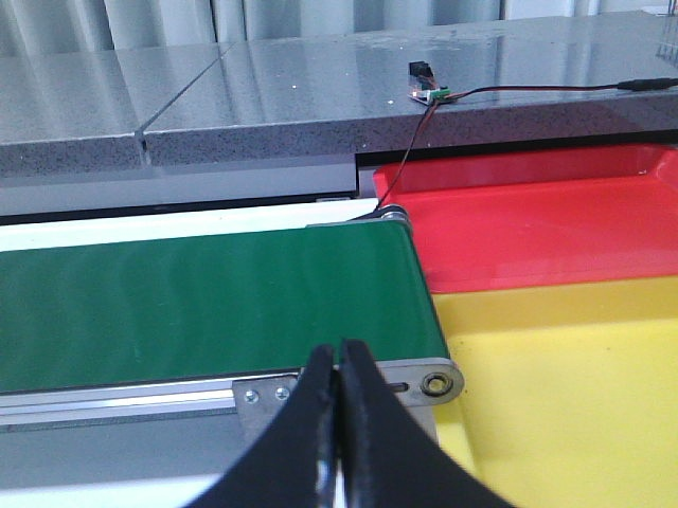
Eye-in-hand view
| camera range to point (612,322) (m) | 0.37 |
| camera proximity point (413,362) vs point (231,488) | point (231,488) |
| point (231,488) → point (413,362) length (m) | 0.20 |
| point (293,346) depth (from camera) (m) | 0.28 |
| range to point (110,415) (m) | 0.27 |
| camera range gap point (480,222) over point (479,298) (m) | 0.15 |
